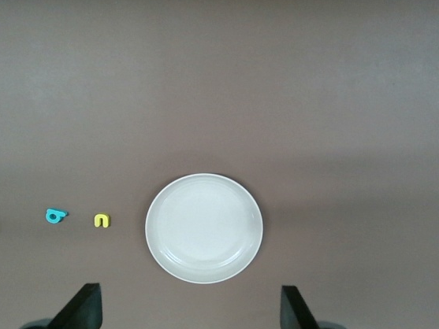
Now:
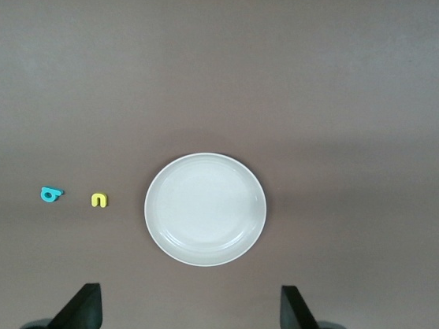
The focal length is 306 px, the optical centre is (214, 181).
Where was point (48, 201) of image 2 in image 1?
[53, 222]
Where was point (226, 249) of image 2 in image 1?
[225, 266]
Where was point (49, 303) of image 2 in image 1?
hidden
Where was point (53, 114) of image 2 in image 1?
[58, 140]
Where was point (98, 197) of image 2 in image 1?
[101, 217]
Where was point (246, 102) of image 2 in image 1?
[240, 125]
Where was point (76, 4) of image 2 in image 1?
[80, 39]
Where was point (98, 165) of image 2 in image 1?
[100, 187]
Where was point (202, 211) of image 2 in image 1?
[201, 229]
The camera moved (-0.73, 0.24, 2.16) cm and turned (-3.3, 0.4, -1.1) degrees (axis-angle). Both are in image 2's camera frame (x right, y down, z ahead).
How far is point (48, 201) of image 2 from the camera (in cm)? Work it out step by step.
In image 1: (53, 222)
Lens distortion: small
Without the rotation = (53, 222) rotated by (3.3, -0.4, 1.1) degrees = (51, 201)
Parallax in x = 51 - 48 = 3 px, too small to triangulate
Estimated depth ~ 50.2 cm
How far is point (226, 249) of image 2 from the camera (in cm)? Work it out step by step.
In image 1: (225, 266)
Lens distortion: small
Without the rotation = (225, 266) rotated by (3.3, -0.4, 1.1) degrees = (221, 247)
Parallax in x = 221 - 226 = -5 px, too small to triangulate
Estimated depth ~ 53.0 cm
